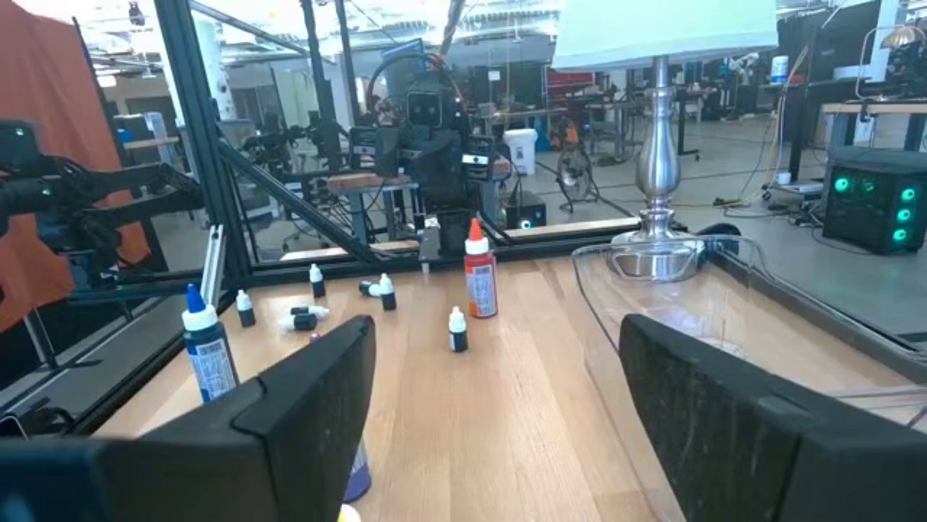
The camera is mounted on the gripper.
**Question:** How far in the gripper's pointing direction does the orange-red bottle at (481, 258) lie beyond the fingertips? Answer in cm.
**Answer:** Approx. 41.6 centimetres.

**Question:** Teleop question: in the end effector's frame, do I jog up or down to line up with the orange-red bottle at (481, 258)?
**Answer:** Down.

